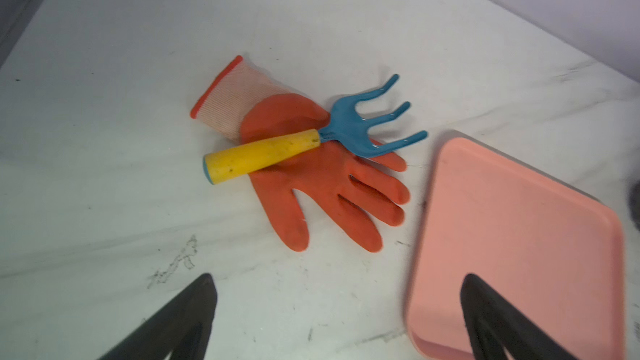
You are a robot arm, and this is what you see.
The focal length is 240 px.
In relation to the orange glove, is the pink tray seen at [512, 228] right or left in the image? -> Right.
Sideways direction to move the gripper away from the yellow handle? -> Right.
If the robot picked up the yellow handle and carried it to the pink tray seen at [512, 228], would that object end up farther from the camera or closer to it than where it started? -> Farther.
